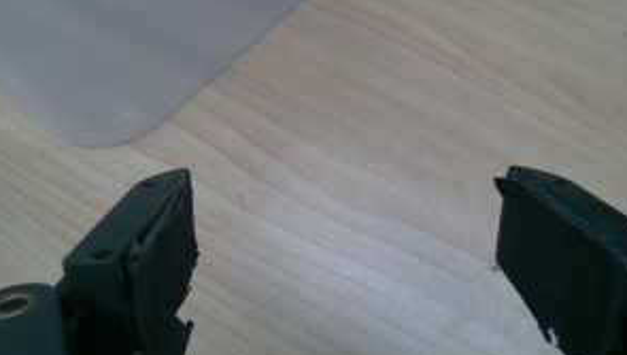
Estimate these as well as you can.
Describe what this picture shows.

Two dark, worn gripper fingers are held open over a light wood-grain surface, with a greyish translucent sheet with a rounded corner lying at the upper left.

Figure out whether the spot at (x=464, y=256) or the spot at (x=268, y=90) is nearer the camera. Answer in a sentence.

The nearer one is the spot at (x=464, y=256).

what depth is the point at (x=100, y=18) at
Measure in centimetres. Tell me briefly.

Roughly 14.2 centimeters from the viewpoint.

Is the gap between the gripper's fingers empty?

Yes, the gripper isn't holding anything between its fingers.

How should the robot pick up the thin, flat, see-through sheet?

Slide it to an edge of the surface if possible, then pinch it gently so it doesn't bend or slip.

